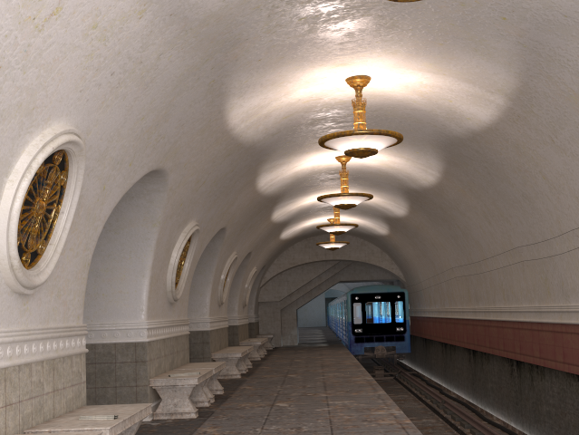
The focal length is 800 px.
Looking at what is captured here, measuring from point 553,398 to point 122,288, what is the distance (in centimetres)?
667

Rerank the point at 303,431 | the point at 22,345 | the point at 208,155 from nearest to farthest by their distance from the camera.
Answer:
the point at 22,345 < the point at 303,431 < the point at 208,155

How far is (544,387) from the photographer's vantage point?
12483mm

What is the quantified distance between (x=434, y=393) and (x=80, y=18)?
16.2 m

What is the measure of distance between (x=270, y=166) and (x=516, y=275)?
4506 mm

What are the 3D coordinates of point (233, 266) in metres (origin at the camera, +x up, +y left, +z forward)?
(-1.12, 1.26, 18.14)

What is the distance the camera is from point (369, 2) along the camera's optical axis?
23.8 feet

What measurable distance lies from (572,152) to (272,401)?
17.8ft

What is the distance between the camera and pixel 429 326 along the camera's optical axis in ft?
79.3

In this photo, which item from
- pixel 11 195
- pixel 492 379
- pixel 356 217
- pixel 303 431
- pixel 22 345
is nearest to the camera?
pixel 11 195

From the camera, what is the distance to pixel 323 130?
39.7ft

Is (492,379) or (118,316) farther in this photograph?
(492,379)

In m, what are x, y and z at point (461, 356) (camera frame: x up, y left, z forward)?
(-3.43, -4.25, 19.56)

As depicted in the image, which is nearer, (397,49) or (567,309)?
(397,49)

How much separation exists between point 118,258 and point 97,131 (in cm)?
387

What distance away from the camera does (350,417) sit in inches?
371

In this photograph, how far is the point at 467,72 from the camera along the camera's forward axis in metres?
8.77

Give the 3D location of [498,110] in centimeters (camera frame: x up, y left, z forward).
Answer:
(126, -245, 939)

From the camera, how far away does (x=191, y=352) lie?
1591 cm

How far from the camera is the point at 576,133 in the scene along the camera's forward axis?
837 centimetres

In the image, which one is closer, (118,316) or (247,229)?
(118,316)

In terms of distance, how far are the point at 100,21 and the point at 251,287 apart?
2030 cm

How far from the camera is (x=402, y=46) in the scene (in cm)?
844
